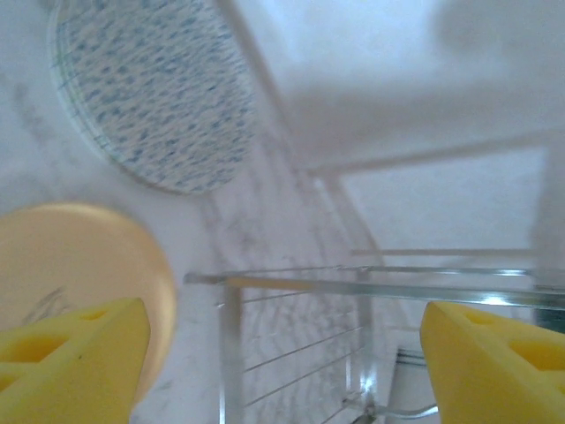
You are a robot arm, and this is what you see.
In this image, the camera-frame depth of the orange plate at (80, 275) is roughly 29.7 cm.
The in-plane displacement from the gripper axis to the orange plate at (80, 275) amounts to 17.8 cm left and 12.3 cm down.
